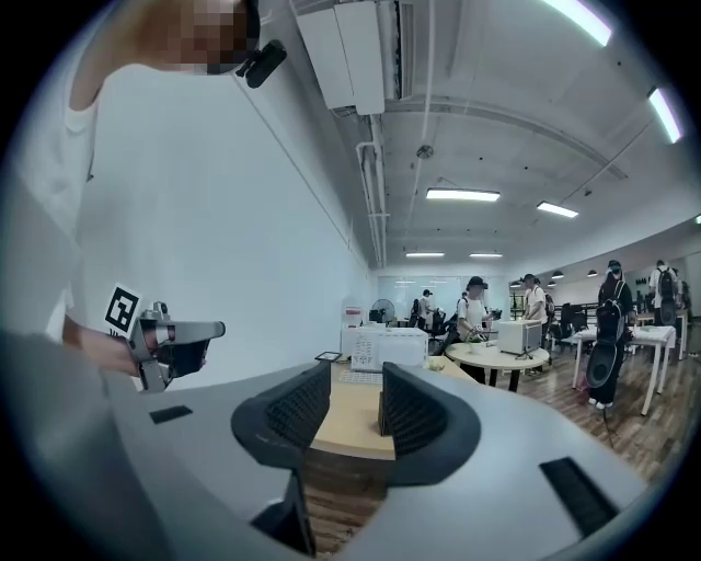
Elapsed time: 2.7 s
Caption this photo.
A fisheye view past gripper jaws into a bright room where several people work at tables.
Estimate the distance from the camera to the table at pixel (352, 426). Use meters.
0.46 m
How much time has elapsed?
2.7 seconds
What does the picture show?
A gripper's dark jaws point toward a desk in a large white room with tables, people in caps and ceiling lights, while a person with another handheld device stands close on the left.
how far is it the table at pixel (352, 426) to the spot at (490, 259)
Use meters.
6.77 m
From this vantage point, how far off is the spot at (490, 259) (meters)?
4.91 m
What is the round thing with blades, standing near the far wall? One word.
Fan
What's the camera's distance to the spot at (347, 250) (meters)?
2.77 m
